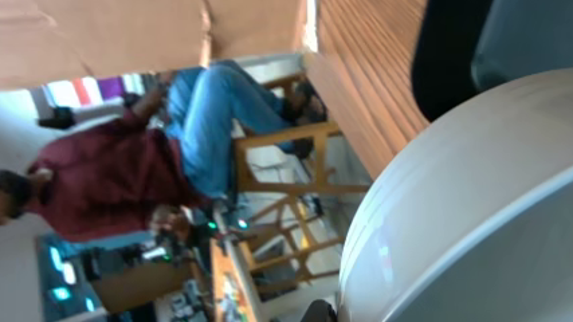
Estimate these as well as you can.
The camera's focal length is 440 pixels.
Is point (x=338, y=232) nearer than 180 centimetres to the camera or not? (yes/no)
No
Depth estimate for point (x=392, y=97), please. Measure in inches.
Somewhere near 14.0 inches.
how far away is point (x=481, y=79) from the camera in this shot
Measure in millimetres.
I'd estimate 255 millimetres.
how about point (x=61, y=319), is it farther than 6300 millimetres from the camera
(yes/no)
No
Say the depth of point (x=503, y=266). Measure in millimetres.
125 millimetres, roughly.
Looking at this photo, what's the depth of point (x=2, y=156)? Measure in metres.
Point (x=2, y=156) sits about 3.541 metres away.
